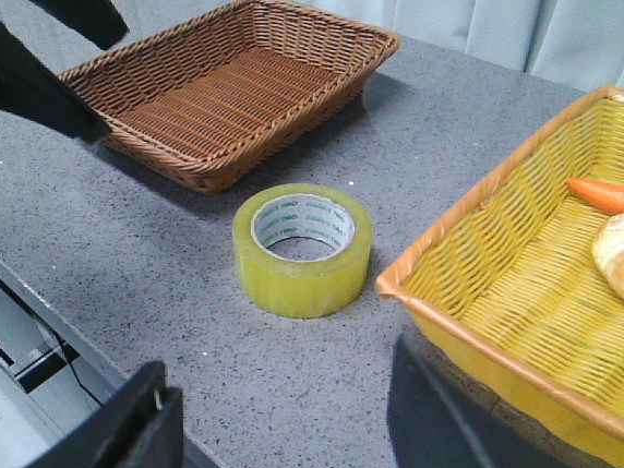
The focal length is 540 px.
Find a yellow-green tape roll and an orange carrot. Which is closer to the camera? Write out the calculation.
Yellow-green tape roll: pixel (290, 288), depth: about 39.5 cm
Orange carrot: pixel (603, 195), depth: about 47.3 cm
Compare the depths: 39.5 < 47.3
Closer: yellow-green tape roll
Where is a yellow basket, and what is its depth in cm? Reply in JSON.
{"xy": [501, 284], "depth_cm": 42.4}
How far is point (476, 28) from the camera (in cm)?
71.5
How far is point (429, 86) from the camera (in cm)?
68.0
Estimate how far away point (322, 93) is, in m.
0.546
